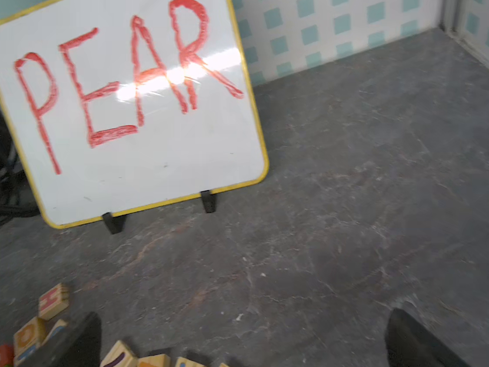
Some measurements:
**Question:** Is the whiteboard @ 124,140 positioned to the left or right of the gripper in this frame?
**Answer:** I'd say left.

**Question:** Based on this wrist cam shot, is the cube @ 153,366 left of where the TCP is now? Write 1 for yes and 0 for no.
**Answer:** 1

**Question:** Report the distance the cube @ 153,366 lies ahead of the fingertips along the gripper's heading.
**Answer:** 11.0 centimetres ahead.

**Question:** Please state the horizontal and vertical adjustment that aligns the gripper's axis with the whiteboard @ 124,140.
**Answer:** Go 16.7 centimetres left and 6.0 centimetres down.

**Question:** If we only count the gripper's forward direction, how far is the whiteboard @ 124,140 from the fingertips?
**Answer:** I'd say 31.1 centimetres.

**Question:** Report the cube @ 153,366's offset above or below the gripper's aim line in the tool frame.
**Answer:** You'd move 20.1 centimetres down.

